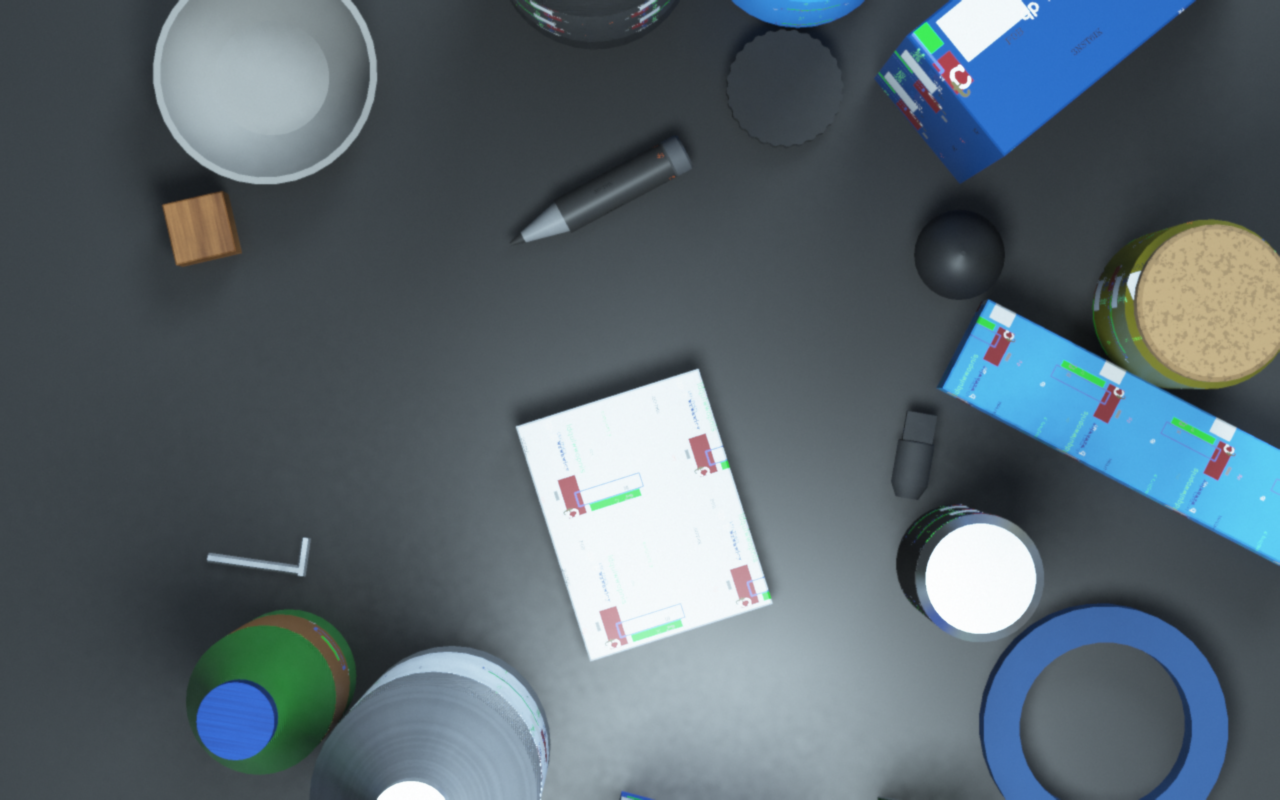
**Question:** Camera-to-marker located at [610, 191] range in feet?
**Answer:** 5.7

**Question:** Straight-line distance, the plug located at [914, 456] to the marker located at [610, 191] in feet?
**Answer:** 0.6

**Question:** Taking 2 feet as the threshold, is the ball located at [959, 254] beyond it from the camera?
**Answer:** Yes.

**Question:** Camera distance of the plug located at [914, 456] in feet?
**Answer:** 5.7

